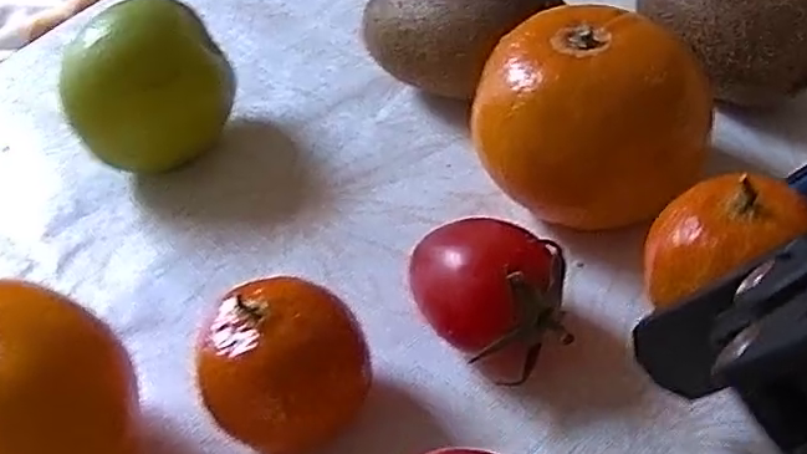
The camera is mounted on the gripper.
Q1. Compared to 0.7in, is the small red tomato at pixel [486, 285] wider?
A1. yes

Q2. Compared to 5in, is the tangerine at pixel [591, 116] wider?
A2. no

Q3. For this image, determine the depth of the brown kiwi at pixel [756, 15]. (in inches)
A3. 9.0in

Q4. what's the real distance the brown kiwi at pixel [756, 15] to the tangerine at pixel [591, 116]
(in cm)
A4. 6.6cm

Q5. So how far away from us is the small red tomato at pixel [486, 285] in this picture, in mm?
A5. 189mm

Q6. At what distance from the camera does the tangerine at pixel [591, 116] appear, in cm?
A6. 20.2cm

